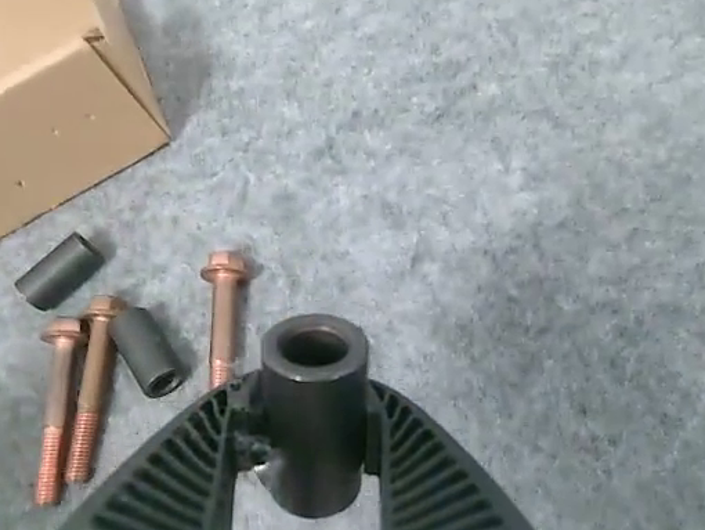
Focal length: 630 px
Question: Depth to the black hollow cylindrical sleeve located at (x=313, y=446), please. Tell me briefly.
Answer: That's 0.113 metres.

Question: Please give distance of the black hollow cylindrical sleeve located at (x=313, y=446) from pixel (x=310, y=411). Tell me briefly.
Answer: It's about 0.009 metres.

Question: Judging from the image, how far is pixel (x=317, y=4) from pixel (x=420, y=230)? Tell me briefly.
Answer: 0.140 metres

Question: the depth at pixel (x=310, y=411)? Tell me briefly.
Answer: I'd estimate 0.108 metres.

